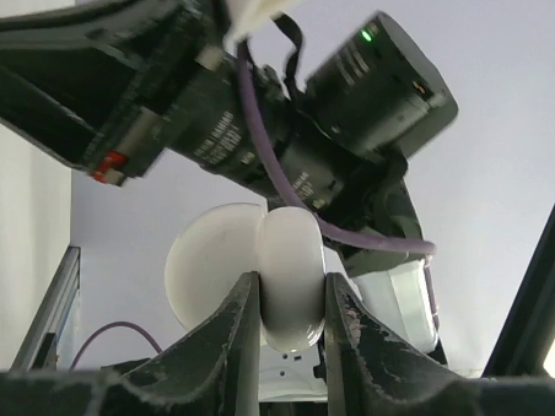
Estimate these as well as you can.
Operator: the depth at the white case @ [292, 277] (centimetres)? Roughly is fine.
Robot: 14 cm.
Operator: Checking: how far is point [14, 357] from my camera right now (centimetres)? Roughly is fine.
Robot: 48 cm.
Operator: How much distance lies between point [111, 268] and the white case @ [292, 277], point to point (centimetres)? Roughly is fine.
Robot: 75 cm.
Operator: What distance is point [489, 273] from the camera at (centimetres)? Roughly is fine.
Robot: 97 cm.
Operator: Tell me the distance from the viewpoint to point [549, 106]. (Unit: centimetres) Roughly is fine.
Robot: 85 cm.
Operator: How far is point [356, 246] from me, looking through this camera (centimetres)? Roughly is fine.
Robot: 27 cm.
Operator: Give me the depth of point [117, 3]. (Unit: centimetres) Roughly is fine.
Robot: 22 cm.
Operator: I want to know how far point [111, 268] is from the camera. (Unit: centimetres) Roughly is fine.
Robot: 83 cm.
